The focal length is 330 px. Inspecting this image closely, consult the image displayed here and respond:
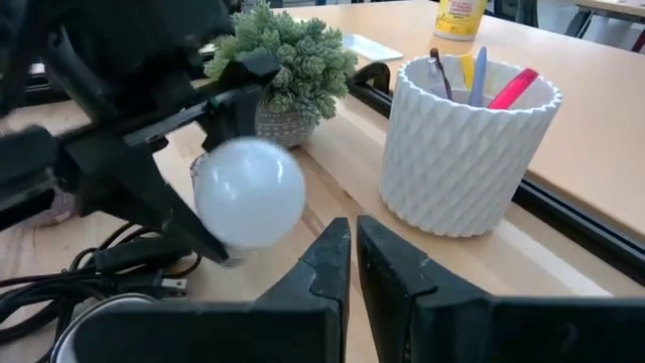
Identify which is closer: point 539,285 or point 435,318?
point 435,318

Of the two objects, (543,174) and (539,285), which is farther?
(543,174)

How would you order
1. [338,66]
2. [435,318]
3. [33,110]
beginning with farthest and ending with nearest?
[33,110], [338,66], [435,318]

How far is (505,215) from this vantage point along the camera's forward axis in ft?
0.985

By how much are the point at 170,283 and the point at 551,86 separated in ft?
0.987

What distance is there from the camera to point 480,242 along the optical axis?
270 millimetres

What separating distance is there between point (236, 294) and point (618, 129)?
1.781ft

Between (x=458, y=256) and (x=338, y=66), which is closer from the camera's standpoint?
(x=458, y=256)

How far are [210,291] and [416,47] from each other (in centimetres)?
66.9

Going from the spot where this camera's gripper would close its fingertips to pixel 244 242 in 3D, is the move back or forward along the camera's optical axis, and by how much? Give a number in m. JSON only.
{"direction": "forward", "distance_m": 0.059}

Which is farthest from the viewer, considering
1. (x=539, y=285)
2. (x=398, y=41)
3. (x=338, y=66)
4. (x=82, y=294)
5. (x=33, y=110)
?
(x=398, y=41)

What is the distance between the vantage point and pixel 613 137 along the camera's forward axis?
439 millimetres

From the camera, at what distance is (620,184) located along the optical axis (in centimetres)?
35.4

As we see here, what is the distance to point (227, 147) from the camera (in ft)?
0.565

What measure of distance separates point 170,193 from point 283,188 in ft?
0.185

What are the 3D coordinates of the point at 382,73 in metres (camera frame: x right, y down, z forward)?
(0.089, -0.162, 0.512)

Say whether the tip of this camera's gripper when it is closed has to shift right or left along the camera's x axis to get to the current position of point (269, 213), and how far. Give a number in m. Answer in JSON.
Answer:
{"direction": "left", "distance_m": 0.038}

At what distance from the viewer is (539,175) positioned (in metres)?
0.359

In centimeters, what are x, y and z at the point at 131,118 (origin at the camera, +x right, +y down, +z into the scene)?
(-9.8, -3.1, 16.8)

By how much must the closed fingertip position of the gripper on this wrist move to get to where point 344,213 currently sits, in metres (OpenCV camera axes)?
(0.006, 0.012, 0.183)

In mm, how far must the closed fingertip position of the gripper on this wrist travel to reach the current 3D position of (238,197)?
75

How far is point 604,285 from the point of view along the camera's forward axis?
9.46 inches

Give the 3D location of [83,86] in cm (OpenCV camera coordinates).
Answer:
(-11.2, -4.3, 15.3)

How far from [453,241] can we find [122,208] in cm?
23.2

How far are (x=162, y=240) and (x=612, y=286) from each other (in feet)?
1.061

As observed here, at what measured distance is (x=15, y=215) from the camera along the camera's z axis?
14.6 cm

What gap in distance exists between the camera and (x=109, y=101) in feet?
0.535
